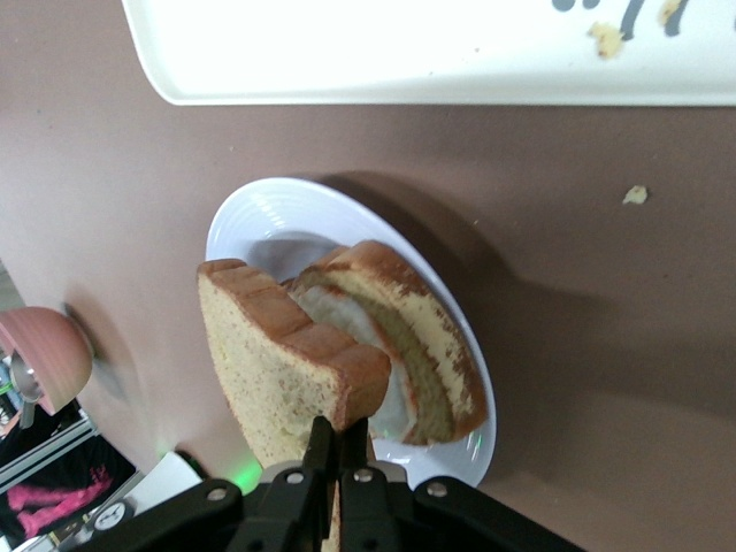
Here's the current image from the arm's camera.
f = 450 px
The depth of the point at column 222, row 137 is 296 millimeters.
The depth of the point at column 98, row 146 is 418 millimeters.
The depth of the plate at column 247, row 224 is 266 millimeters.
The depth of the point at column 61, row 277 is 710 millimeters.
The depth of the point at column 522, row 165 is 181 millimeters.
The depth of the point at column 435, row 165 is 206 millimeters.
